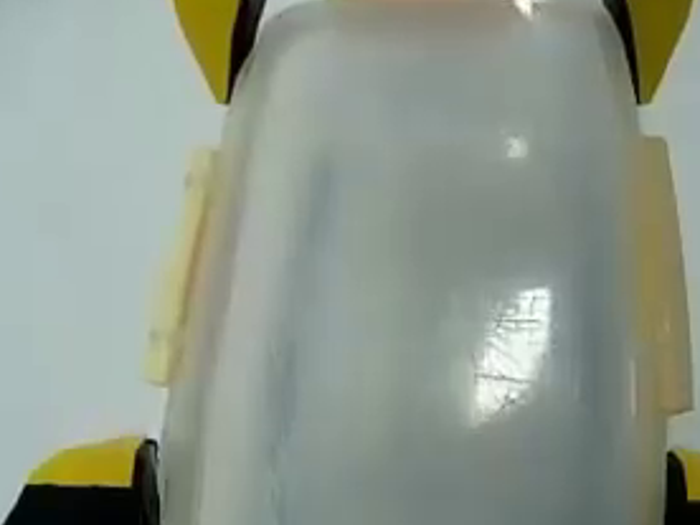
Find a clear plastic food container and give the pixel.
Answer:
(412,310)

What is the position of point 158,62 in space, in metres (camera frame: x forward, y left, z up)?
(0.267, 0.108, 0.106)

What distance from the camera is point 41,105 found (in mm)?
288

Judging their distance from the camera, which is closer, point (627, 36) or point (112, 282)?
point (627, 36)

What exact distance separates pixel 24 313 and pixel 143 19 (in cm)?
18.4

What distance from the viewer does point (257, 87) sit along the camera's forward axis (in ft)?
0.449

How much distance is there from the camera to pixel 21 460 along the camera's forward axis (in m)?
0.206

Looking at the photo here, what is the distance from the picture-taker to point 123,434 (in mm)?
197

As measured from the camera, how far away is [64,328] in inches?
8.76

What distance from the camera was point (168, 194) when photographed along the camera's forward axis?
0.231m

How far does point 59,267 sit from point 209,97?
4.37 inches

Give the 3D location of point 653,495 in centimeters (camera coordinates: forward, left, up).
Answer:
(8.3, -5.5, -4.6)

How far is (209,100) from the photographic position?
24.5 cm

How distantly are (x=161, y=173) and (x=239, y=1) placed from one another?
5.28 inches

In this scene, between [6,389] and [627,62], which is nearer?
[627,62]

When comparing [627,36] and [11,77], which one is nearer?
[627,36]

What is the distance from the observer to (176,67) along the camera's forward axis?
261mm

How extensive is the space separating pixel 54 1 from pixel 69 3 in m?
0.026
